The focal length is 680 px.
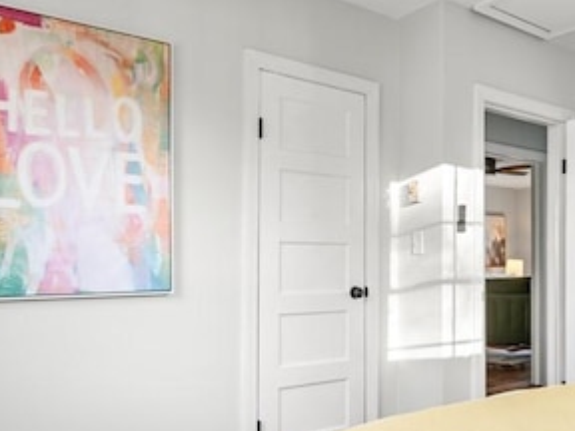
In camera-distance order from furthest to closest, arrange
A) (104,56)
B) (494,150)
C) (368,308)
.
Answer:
(494,150), (368,308), (104,56)

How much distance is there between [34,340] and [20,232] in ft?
1.34

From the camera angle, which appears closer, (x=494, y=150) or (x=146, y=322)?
(x=146, y=322)

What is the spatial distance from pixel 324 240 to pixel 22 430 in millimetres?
1555

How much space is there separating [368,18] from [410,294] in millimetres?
1497

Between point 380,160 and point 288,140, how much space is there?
0.57 metres

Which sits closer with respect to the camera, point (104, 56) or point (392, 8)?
point (104, 56)

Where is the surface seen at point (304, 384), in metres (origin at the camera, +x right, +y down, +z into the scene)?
(0.09, 0.84, 3.31)

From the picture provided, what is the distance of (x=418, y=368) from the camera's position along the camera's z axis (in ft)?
11.4

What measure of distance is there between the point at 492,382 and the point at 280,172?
11.6 feet

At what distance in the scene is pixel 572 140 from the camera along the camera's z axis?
4.00 metres

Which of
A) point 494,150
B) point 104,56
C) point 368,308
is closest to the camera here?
point 104,56

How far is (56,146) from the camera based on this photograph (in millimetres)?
2781

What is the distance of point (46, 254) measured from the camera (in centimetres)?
273

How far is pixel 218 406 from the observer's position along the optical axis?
308cm

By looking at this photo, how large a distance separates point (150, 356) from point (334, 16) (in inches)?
75.9

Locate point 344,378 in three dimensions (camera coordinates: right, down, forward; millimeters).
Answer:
(297, 845, 3444)

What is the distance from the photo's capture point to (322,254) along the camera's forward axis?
3.42m

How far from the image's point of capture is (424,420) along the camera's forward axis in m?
1.80

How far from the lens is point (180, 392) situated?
2.99 meters

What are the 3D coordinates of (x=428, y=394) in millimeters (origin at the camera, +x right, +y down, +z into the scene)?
(736, 936, 3409)

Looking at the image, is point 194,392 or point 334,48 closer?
point 194,392

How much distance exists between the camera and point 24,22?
9.12 feet
